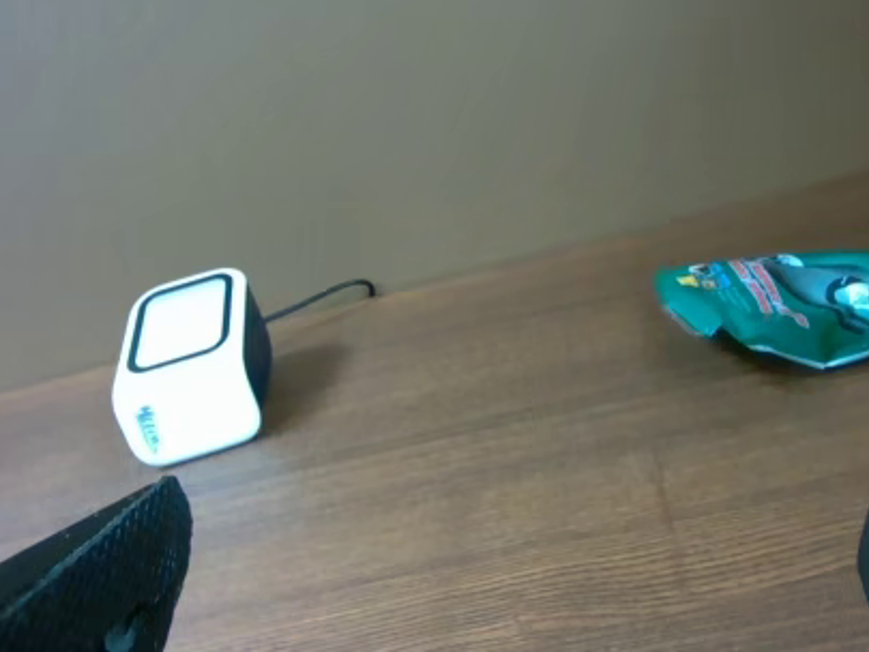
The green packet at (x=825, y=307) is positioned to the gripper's right.
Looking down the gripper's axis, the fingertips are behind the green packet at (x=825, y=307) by 30 cm.
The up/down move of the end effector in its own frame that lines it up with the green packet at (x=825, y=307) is 13 cm down.
